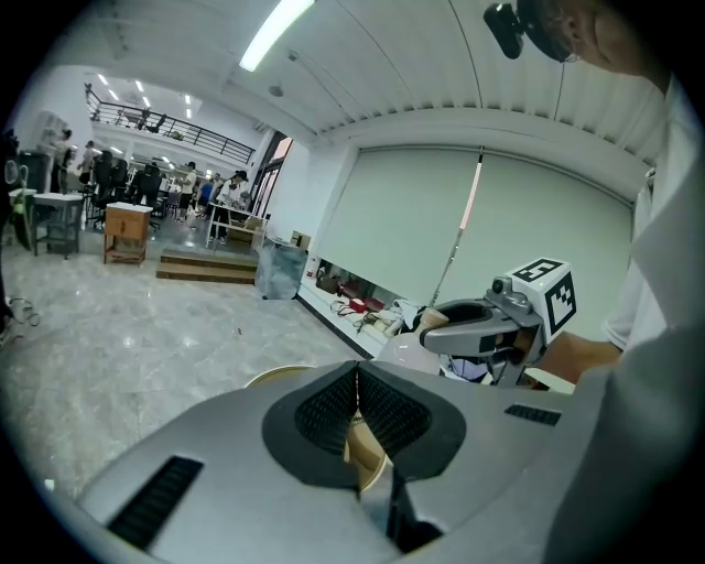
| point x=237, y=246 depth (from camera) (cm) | 305.7 |
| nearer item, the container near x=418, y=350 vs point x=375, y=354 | container near x=418, y=350 |
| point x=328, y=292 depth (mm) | 2205 |
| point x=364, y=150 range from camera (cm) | 215.6 |
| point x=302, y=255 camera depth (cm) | 231.8 |
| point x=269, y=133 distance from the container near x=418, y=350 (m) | 8.258 |
